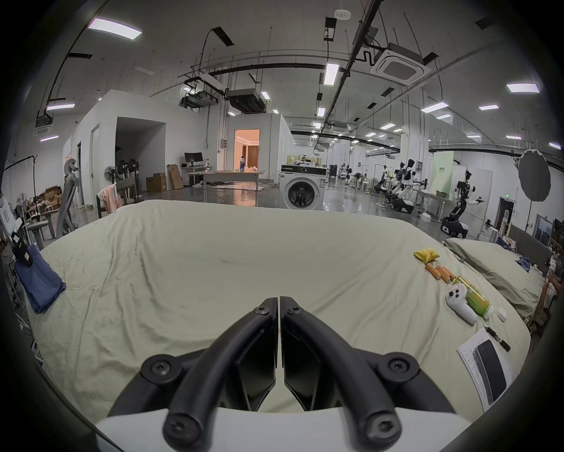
the spot at (x=300, y=79) camera range: 574.9 cm.
measured depth of the spot at (x=142, y=171): 453.4 cm.
closest between the spot at (x=428, y=236) and the spot at (x=269, y=257): The spot at (x=269, y=257).
the spot at (x=282, y=125) distance from lens: 647.7 cm.
depth of the spot at (x=326, y=307): 31.0 cm.
